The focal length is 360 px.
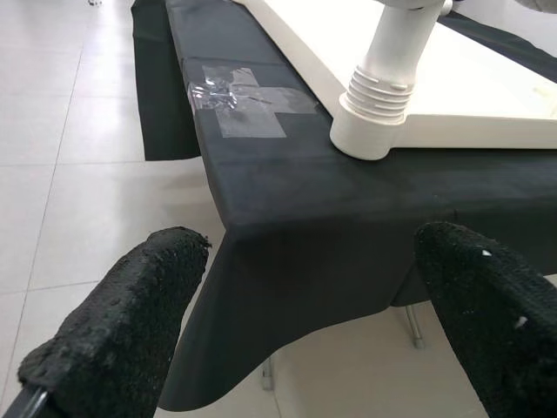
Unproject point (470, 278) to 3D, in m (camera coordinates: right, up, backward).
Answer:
(0.040, -0.014, -0.076)

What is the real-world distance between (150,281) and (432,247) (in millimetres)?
69

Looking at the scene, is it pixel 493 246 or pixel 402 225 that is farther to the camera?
pixel 402 225

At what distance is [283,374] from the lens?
2.781ft

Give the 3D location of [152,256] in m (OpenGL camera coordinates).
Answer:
(-0.029, -0.010, -0.077)

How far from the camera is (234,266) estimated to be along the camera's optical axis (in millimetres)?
221

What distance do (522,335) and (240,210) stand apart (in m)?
0.17

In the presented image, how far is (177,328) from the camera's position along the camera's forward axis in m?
0.08

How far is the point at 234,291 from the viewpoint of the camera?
9.17 inches

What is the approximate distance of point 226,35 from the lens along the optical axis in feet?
1.52

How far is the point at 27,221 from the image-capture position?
1.03m

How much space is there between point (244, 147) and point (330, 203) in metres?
0.08

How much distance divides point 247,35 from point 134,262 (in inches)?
18.58

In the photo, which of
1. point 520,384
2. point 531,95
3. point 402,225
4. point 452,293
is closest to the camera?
point 520,384

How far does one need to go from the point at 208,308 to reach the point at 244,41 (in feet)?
1.17

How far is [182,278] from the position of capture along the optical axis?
3.38 inches

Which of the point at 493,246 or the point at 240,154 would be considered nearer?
the point at 493,246

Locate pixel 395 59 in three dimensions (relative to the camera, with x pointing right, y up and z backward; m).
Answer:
(0.072, 0.098, -0.228)

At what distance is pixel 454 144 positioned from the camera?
29.4 centimetres

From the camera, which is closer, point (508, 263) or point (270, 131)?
point (508, 263)

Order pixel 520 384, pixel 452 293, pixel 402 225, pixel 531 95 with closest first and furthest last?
pixel 520 384
pixel 452 293
pixel 402 225
pixel 531 95

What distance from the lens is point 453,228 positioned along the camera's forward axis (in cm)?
9.0

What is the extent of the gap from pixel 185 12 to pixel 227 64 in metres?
0.22
